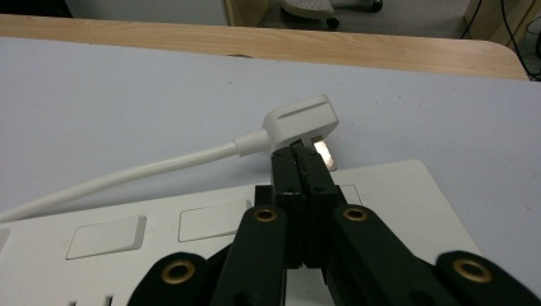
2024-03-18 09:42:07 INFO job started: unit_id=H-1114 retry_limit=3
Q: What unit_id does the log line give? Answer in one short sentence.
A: The unit_id is H-1114.
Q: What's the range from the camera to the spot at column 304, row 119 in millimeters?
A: Roughly 134 mm
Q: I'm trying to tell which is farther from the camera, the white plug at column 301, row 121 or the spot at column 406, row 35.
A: The spot at column 406, row 35
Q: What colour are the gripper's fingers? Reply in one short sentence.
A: The gripper's fingers are black.
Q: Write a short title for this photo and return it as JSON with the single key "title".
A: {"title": "Gripper and Plug Above a Power Strip"}
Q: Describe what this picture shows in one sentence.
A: A black robotic gripper is at a white plug with a cable, above a white power strip on a pale tabletop.
